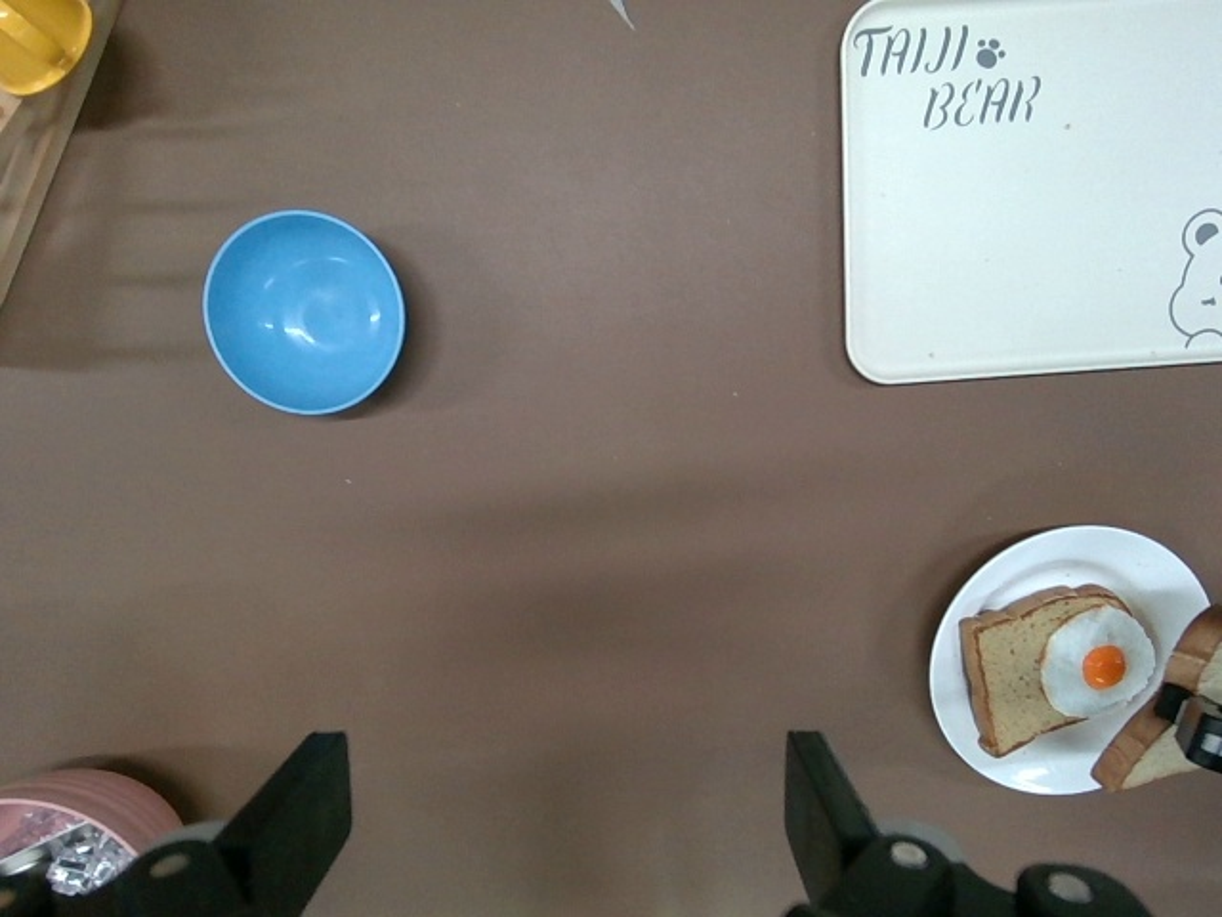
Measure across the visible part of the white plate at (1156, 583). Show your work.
Real span: about 21.5 cm
Edge pixels: (980, 770), (1123, 529)
Span in pixels = sqrt((1123 - 980)^2 + (770 - 529)^2) = 280 px
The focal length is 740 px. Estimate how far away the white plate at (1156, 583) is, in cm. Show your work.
Depth = focal length * real span / span in pixels = 740 * 21.5 / 280 = 56.8 cm
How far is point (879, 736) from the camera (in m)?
0.600
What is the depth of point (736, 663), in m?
0.589
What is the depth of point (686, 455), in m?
0.561
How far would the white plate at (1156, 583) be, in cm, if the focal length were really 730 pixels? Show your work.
Depth = focal length * real span / span in pixels = 730 * 21.5 / 280 = 56.1 cm
